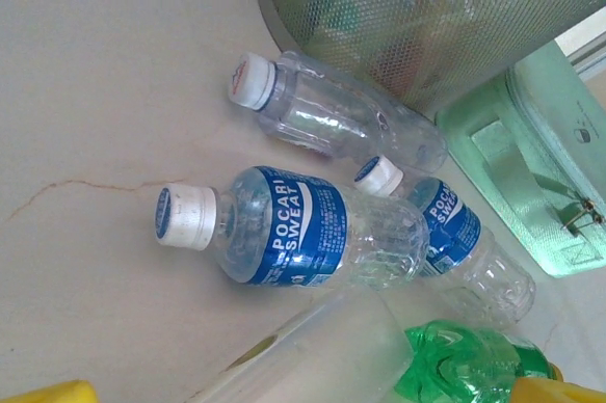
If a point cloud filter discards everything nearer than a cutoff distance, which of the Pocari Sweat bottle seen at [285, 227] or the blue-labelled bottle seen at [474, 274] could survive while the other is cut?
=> The blue-labelled bottle
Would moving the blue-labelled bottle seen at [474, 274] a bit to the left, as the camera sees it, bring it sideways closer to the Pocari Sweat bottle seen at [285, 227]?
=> Yes
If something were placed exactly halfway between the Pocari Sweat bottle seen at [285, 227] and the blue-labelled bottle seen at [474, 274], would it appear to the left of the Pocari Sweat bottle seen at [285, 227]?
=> No
